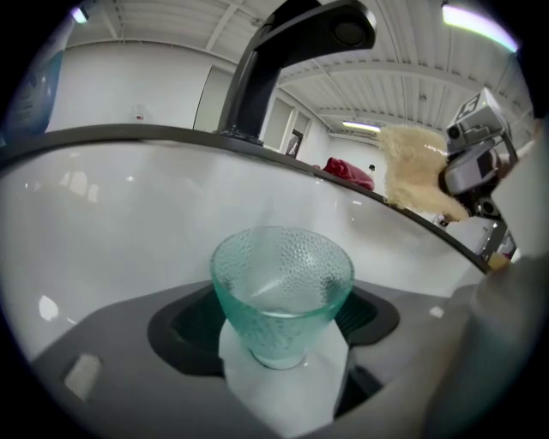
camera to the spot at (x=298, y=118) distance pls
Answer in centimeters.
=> 366.6 centimeters
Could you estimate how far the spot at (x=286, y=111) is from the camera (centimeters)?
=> 328.0 centimeters
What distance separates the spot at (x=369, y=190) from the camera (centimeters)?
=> 22.7 centimeters
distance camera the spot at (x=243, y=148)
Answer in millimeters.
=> 107 millimeters
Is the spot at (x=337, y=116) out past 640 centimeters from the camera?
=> Nope
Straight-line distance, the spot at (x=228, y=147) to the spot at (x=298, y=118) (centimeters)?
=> 487.4 centimeters
